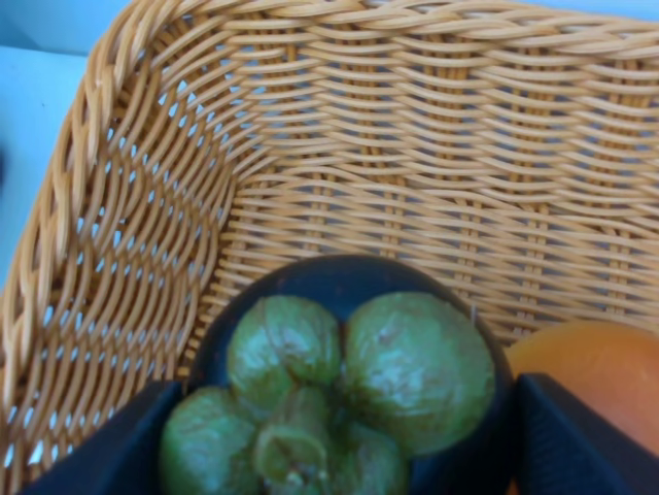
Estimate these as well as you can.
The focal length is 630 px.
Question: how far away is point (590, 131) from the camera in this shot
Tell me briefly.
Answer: 18.4 centimetres from the camera.

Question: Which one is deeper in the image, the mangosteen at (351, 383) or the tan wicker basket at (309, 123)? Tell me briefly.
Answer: The tan wicker basket, it's more distant.

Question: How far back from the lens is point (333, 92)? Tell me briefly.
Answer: The depth is 19.9 centimetres.

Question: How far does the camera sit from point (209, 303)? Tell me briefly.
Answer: Somewhere near 21.0 centimetres.

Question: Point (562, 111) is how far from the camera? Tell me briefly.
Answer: Depth: 18.2 centimetres.

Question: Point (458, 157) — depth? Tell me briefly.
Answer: About 20.5 centimetres.

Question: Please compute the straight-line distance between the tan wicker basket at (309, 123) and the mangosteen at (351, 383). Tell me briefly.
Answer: That's roughly 13.2 centimetres.

